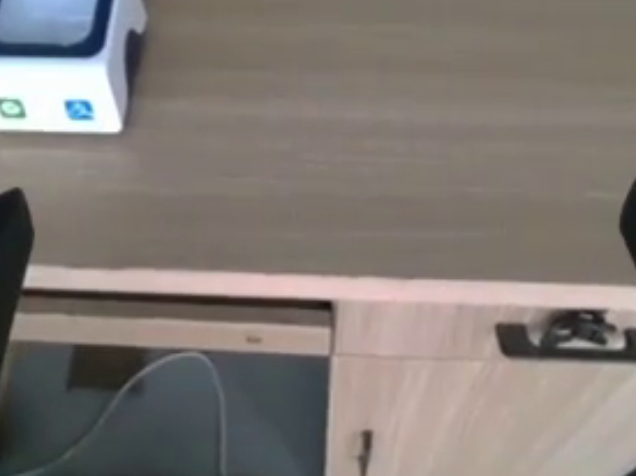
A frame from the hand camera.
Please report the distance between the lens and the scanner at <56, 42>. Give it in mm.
466 mm.
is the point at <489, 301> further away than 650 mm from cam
Nope.
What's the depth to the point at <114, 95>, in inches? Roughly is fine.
19 in.
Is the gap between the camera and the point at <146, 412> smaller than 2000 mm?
Yep.
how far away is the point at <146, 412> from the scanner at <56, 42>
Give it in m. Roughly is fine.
0.75 m.
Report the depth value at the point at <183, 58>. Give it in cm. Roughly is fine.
54 cm.
